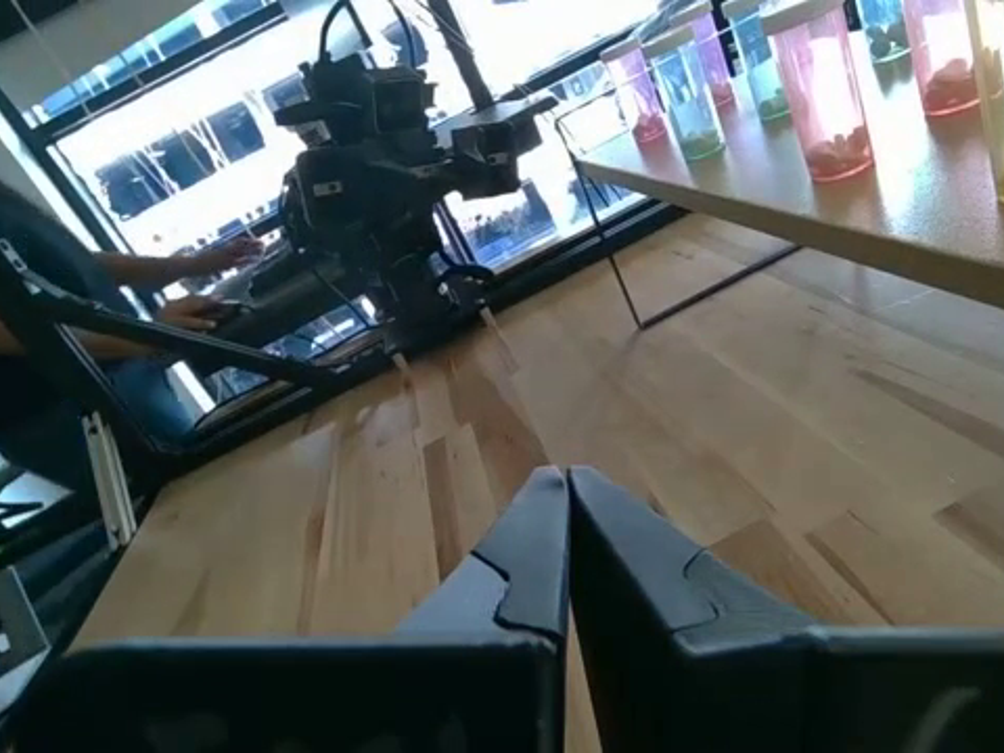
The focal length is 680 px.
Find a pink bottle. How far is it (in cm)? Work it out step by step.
Position in the image: (818, 95)
Endpoints: (787, 96), (856, 81)
Size in pixels = sqrt((856 - 787)^2 + (96 - 81)^2) = 71 px
Physical size ≈ 2.3 cm
Depth = focal length * physical size / size in pixels = 680 * 2.3 / 71 = 22.0 cm
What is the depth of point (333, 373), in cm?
74.9
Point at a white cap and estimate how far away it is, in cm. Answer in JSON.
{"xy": [674, 38], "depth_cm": 32.4}
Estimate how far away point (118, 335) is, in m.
0.70
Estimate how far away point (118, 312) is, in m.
0.69
